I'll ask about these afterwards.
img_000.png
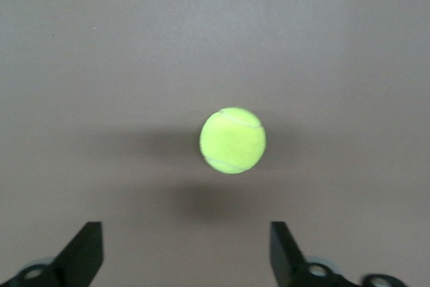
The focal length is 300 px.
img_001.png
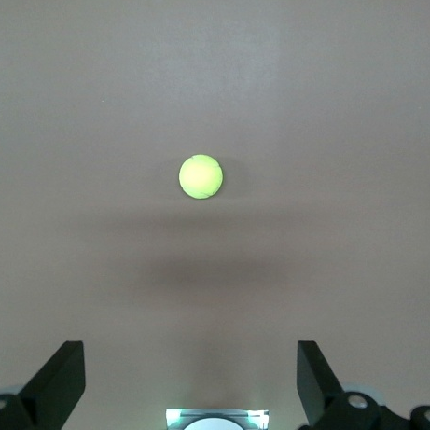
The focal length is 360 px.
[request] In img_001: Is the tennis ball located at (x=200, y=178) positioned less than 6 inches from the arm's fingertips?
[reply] No
